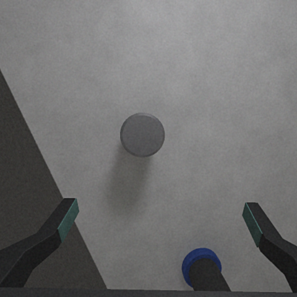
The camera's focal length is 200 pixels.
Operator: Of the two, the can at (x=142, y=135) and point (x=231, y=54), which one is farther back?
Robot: Point (x=231, y=54) is further.
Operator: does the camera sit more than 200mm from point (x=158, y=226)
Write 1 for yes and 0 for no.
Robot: 1
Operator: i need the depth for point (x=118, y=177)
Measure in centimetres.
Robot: Point (x=118, y=177) sits about 42.4cm away.
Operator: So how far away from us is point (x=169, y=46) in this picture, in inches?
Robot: It's roughly 15.7in from the lens.
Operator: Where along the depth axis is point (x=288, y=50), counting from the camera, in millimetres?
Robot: Close to 415mm.
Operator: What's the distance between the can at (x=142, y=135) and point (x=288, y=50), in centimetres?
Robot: Looks like 38.8cm.
